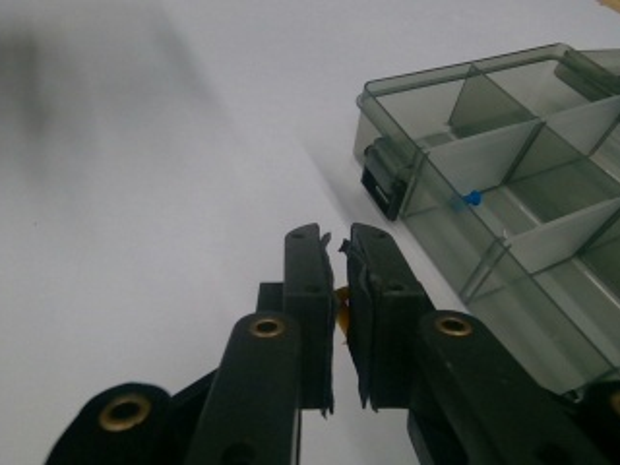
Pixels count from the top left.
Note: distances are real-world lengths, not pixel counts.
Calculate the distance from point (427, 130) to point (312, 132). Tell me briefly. distance from point (427, 130) to point (312, 132) is roughly 6.4 centimeters
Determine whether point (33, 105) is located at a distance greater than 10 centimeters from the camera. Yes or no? yes
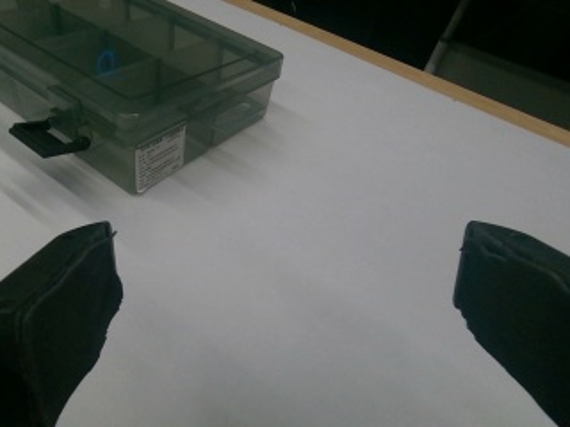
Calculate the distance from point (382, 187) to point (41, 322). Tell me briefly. distance from point (382, 187) to point (41, 322) is roughly 22.4 centimeters
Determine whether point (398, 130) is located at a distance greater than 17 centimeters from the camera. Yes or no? yes
